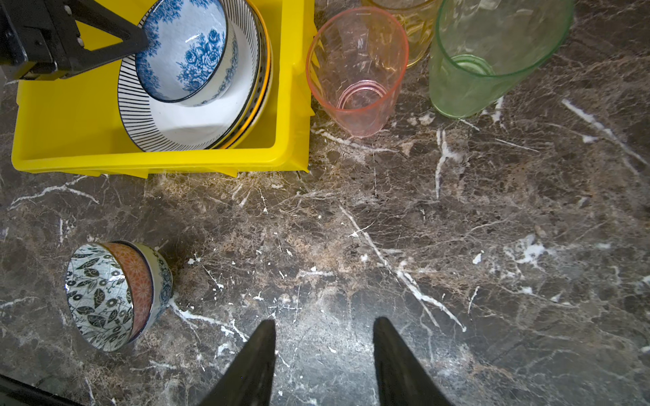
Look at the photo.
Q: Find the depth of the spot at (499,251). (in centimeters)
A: 22.6 centimeters.
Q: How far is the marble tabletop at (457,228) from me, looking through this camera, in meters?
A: 0.237 meters.
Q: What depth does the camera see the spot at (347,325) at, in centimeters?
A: 25.6 centimeters.
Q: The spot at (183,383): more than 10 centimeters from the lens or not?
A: Yes.
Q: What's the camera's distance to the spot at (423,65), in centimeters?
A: 25.9 centimeters.
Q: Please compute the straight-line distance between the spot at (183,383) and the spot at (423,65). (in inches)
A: 19.0 inches.
